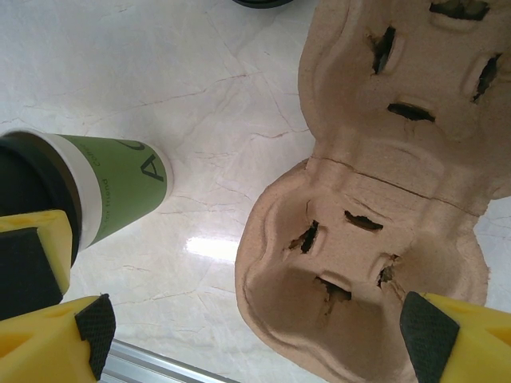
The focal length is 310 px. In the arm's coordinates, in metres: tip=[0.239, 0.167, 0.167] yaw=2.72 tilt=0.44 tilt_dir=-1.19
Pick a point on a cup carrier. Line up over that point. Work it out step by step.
Cup carrier: pixel (384, 159)
Spot straight below the gripper: (307, 229)
Offset right in the image ≈ 0.036 m
Offset up in the image ≈ 0.041 m
Image right, in the arm's axes = (cos(yaw), sin(yaw)) = (cos(2.72), sin(2.72)) = (-0.912, 0.409)
Image up, in the arm's axes = (-sin(yaw), cos(yaw)) = (-0.409, -0.912)
Move = offset right × image right + offset up × image up = 0.036 × (-0.912, 0.409) + 0.041 × (-0.409, -0.912) = (-0.050, -0.023) m
New position = tip + move = (0.239, 0.167) + (-0.050, -0.023) = (0.189, 0.144) m
Distance to move = √((-0.050)² + (-0.023)²) = 0.055 m
Lined up before moving (within 0.02 m)? 0.055 ≥ 0.02, so no
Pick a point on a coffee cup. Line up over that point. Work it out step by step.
Coffee cup: pixel (120, 184)
Spot straight below the gripper: (307, 229)
Offset right in the image ≈ -0.123 m
Offset up in the image ≈ 0.023 m
Image right, in the arm's axes = (cos(yaw), sin(yaw)) = (cos(2.72), sin(2.72)) = (-0.912, 0.409)
Image up, in the arm's axes = (-sin(yaw), cos(yaw)) = (-0.409, -0.912)
Move = offset right × image right + offset up × image up = -0.123 × (-0.912, 0.409) + 0.023 × (-0.409, -0.912) = (0.103, -0.071) m
New position = tip + move = (0.239, 0.167) + (0.103, -0.071) = (0.342, 0.096) m
Distance to move = √(0.103² + (-0.071)²) = 0.125 m
Lined up before moving (within 0.02 m)? 0.125 ≥ 0.02, so no
